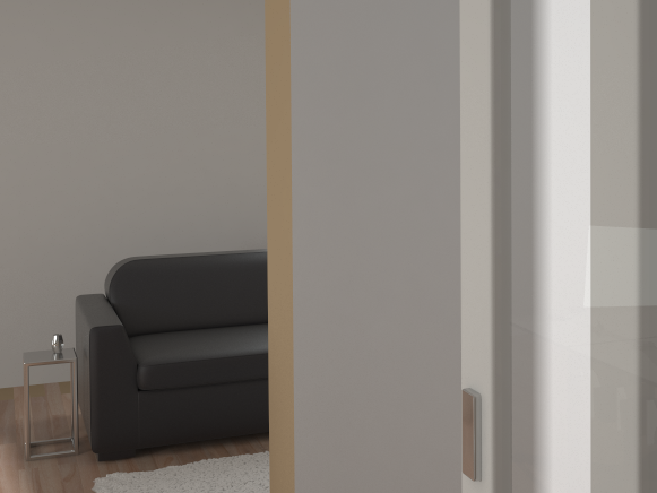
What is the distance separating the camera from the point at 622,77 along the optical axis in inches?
52.9

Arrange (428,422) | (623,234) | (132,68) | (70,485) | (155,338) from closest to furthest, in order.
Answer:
(623,234)
(428,422)
(70,485)
(155,338)
(132,68)

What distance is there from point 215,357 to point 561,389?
3522 mm

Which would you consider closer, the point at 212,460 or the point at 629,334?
the point at 629,334

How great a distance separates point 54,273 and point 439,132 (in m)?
4.17

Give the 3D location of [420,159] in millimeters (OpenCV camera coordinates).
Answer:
(242, -228, 2608)

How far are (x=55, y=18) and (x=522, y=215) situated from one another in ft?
16.5

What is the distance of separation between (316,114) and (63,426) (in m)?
3.49

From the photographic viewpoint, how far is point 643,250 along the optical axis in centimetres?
133

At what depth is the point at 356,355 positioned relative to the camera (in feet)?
8.59

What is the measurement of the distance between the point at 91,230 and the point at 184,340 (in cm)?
143

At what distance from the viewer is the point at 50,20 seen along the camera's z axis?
6.07 m

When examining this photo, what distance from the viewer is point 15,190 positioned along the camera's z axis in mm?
6142

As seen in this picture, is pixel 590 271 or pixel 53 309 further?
pixel 53 309

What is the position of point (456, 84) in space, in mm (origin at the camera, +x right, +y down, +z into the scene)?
(341, -432, 2615)

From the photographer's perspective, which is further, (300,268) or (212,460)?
(212,460)

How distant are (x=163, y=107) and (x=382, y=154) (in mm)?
4003

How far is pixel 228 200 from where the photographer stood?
6.55 metres

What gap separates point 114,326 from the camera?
15.8 feet

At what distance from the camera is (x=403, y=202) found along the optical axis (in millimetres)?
2607

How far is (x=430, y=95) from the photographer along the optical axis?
2595 mm

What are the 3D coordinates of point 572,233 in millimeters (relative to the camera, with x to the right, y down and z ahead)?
(371, -19, 1496)

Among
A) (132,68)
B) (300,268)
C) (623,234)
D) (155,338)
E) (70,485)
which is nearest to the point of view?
(623,234)
